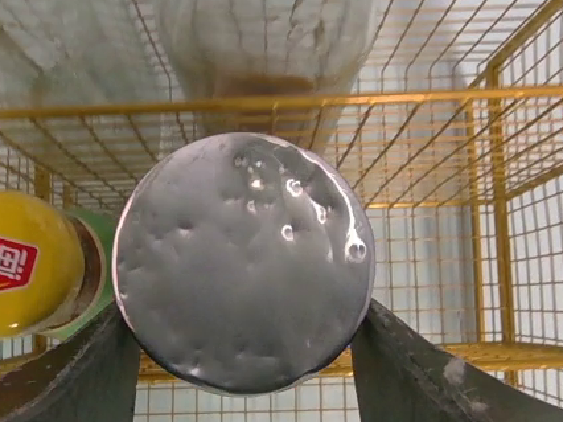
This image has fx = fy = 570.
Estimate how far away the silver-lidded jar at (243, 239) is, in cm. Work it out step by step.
True size ≈ 5.5 cm
Edge pixels: (243, 132), (243, 393)
Size in the image = 393 - 132 = 261 px
Distance = focal length * true size / size in the image = 570 * 5.5 / 261 = 12.0 cm
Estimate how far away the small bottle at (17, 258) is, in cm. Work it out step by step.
True size ≈ 3.0 cm
Edge pixels: (16, 335), (18, 194)
Size in the image = sqrt((18 - 16)^2 + (335 - 194)^2) = 141 px
Distance = focal length * true size / size in the image = 570 * 3.0 / 141 = 12.1 cm
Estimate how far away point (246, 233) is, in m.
0.121
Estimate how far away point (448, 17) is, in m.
0.350
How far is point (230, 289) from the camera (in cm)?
12.0
